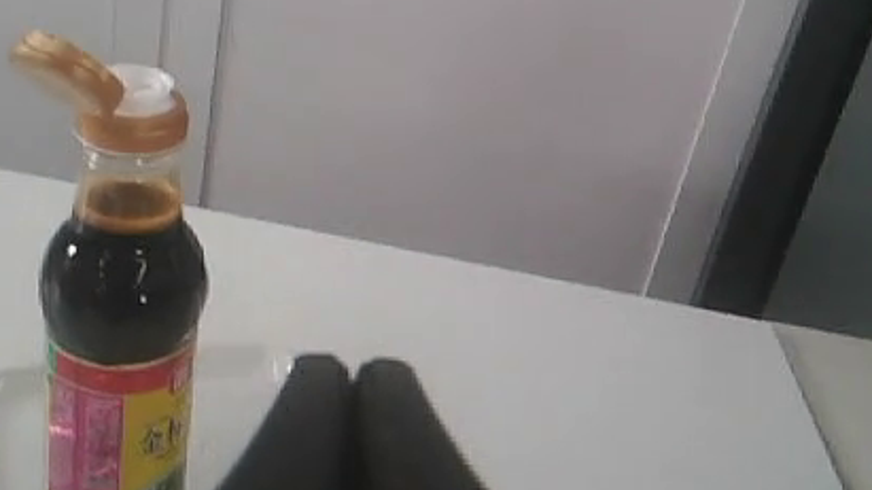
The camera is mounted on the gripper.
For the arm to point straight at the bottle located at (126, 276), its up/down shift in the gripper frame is 0.106 meters down.
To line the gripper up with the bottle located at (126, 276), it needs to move 0.081 meters left.
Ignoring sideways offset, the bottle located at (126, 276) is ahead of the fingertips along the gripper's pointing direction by 0.251 meters.
